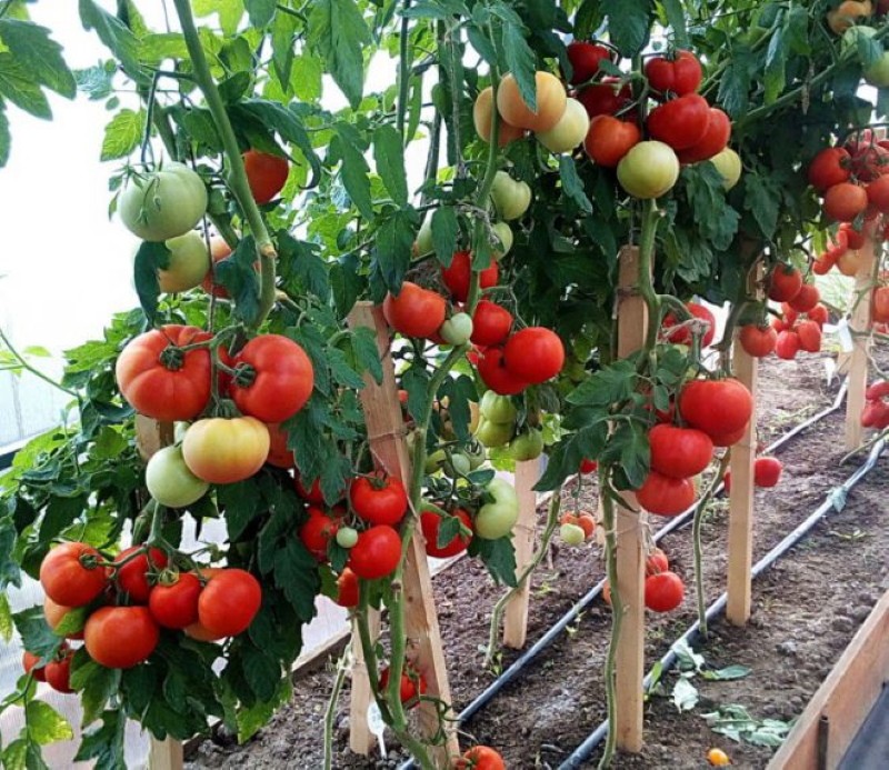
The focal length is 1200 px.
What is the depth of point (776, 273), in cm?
185.7
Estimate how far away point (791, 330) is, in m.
2.39
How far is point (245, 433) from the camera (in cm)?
100.0
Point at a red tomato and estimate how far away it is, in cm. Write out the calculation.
Location: (166, 373)
Opposite edges: (153, 329), (179, 419)
Size in pixels = √((179 - 153)² + (419 - 329)²) = 94 px
Real size ≈ 7.9 cm
Distance = focal length × real size / size in pixels = 1200 × 7.9 / 94 = 100.9 cm
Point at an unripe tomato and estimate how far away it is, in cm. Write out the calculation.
Location: (226, 448)
Opposite edges: (182, 455), (269, 442)
Size in pixels = √((269 - 182)² + (455 - 442)²) = 88 px
Real size ≈ 7.3 cm
Distance = focal length × real size / size in pixels = 1200 × 7.3 / 88 = 99.5 cm
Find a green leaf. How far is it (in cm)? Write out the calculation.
Location: (391, 162)
Opposite edges: (382, 125), (401, 205)
Size in pixels = √((401 - 382)² + (205 - 125)²) = 82 px
Real size ≈ 7.9 cm
Distance = focal length × real size / size in pixels = 1200 × 7.9 / 82 = 115.6 cm
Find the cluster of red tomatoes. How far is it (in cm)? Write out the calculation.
Location: (133, 605)
Opposite edges: (45, 613), (260, 593)
Size in pixels = √((260 - 45)² + (613 - 593)²) = 216 px
Real size ≈ 19.6 cm
Distance = focal length × real size / size in pixels = 1200 × 19.6 / 216 = 108.9 cm
